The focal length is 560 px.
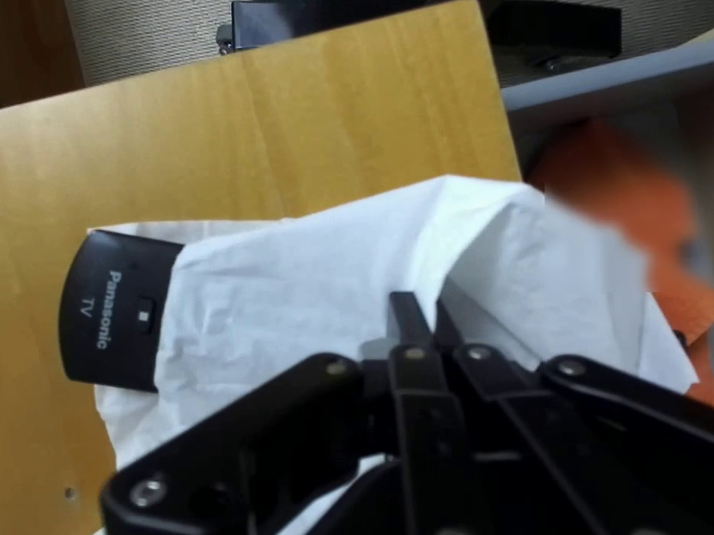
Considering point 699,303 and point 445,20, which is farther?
point 699,303

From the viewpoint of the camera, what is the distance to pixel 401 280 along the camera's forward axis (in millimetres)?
169

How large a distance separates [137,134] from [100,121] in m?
0.014

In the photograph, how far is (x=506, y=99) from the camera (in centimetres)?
29.9

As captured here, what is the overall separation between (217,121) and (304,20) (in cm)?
70.6

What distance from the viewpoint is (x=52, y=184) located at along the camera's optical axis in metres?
0.191

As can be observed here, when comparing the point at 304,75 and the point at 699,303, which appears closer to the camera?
the point at 304,75

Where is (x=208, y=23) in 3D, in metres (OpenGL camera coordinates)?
(-0.255, 0.418, -0.938)

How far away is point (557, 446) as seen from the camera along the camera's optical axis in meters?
0.092

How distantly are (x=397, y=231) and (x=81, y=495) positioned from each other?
14.9cm

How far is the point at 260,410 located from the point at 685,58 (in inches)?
12.45

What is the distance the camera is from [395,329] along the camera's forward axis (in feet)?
0.499

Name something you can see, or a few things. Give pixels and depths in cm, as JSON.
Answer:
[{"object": "Panasonic remote", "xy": [117, 313], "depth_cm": 17.4}]

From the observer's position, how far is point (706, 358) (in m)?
0.460

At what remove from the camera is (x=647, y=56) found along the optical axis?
30.9 centimetres

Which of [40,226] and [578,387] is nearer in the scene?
[578,387]

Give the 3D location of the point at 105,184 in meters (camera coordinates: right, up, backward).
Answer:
(-0.090, 0.030, -0.194)

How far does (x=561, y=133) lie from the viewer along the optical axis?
0.446 m
